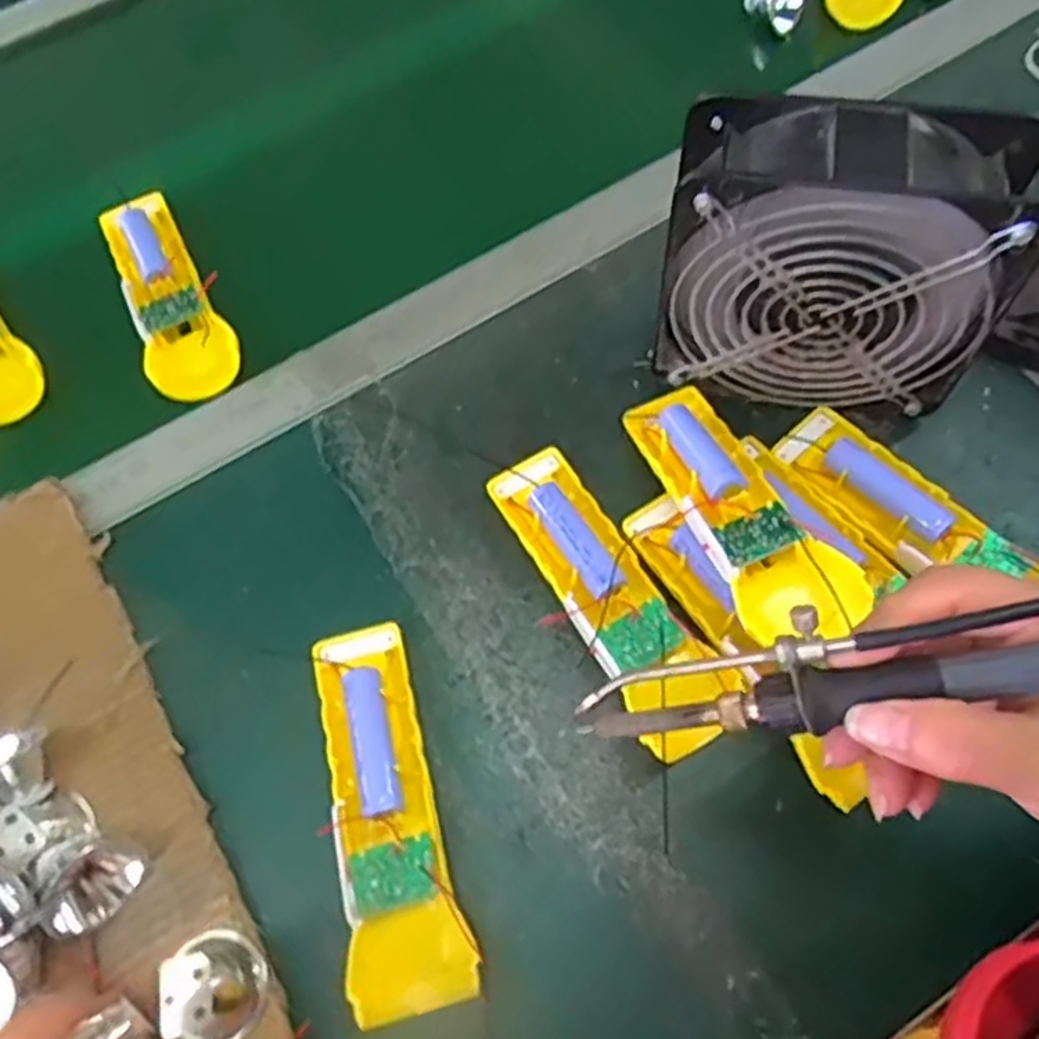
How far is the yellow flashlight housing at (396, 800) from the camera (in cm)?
36.9
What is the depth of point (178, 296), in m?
0.497
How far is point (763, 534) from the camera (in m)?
0.375
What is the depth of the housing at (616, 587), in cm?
40.4
